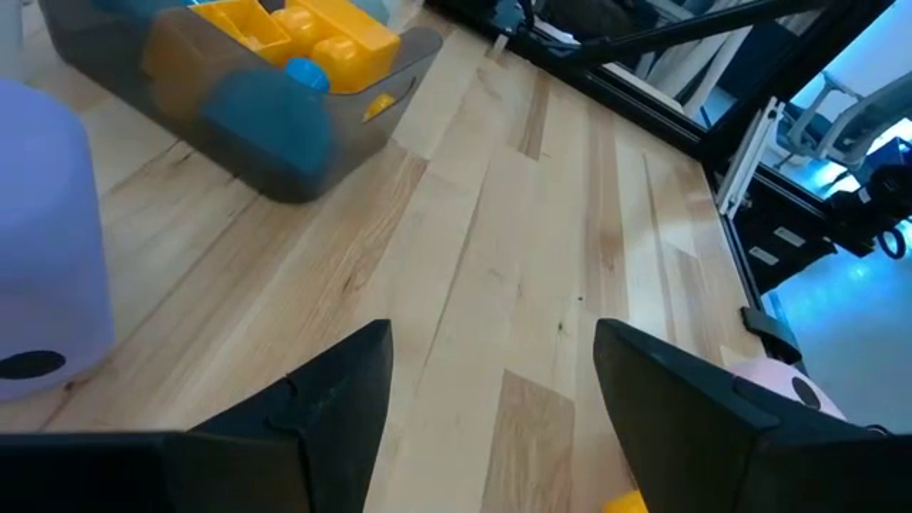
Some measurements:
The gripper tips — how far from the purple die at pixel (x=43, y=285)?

I estimate 123 mm.

